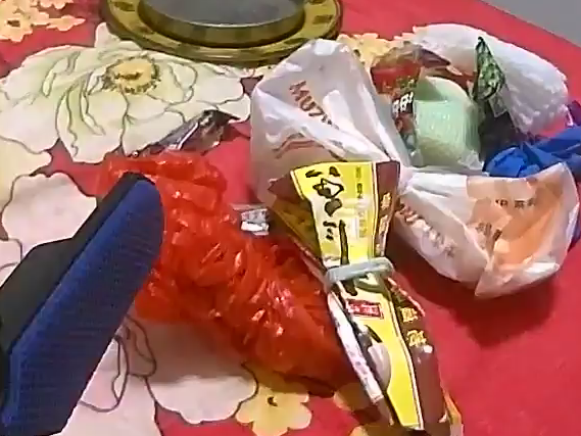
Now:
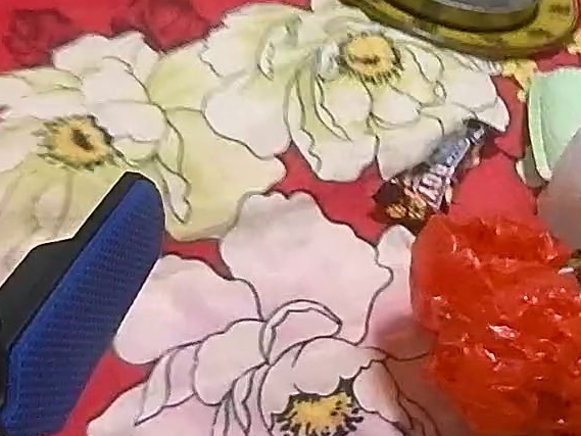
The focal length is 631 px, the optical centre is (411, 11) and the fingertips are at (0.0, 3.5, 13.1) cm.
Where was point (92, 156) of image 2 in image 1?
out of view
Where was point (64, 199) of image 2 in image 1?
out of view
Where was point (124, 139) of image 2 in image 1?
out of view
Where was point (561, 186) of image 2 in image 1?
[255, 143]
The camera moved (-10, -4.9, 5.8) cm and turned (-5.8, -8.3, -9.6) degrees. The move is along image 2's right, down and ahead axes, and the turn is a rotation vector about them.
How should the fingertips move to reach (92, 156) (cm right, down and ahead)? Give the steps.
In image 1: out of view, so can't triangulate
Estimated depth ≈ 22.5 cm
Right of the camera ≈ -12.8 cm
Down from the camera ≈ 5.8 cm
From the fingertips = (right, down, depth) - fingertips = (-12.8, 5.8, 22.5) - (0.0, 3.5, 13.1) = (-12.8, 2.3, 9.4) cm
Between the fingers? no
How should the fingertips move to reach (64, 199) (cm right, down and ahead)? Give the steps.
In image 1: out of view, so can't triangulate
Estimated depth ≈ 20.6 cm
Right of the camera ≈ -13.2 cm
Down from the camera ≈ 7.2 cm
From the fingertips = (right, down, depth) - fingertips = (-13.2, 7.2, 20.6) - (0.0, 3.5, 13.1) = (-13.2, 3.7, 7.5) cm
Between the fingers? no
